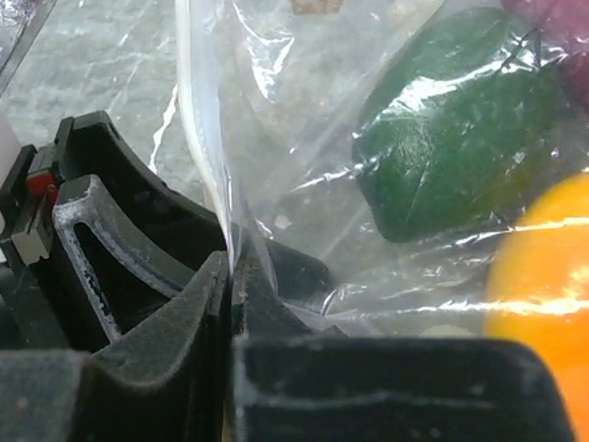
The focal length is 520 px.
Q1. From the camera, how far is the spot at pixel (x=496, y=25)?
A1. 18.6cm

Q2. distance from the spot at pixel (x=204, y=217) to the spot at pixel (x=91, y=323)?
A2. 7.3cm

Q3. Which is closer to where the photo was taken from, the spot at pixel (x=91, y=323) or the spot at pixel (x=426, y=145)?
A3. the spot at pixel (x=91, y=323)

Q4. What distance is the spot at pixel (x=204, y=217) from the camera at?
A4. 20.5cm

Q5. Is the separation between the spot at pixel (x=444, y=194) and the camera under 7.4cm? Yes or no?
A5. no

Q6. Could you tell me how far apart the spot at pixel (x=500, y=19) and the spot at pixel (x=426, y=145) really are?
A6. 5.5cm

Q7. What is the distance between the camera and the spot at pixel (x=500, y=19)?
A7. 18.9cm

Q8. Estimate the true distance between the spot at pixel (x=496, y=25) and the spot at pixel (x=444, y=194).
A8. 6.4cm

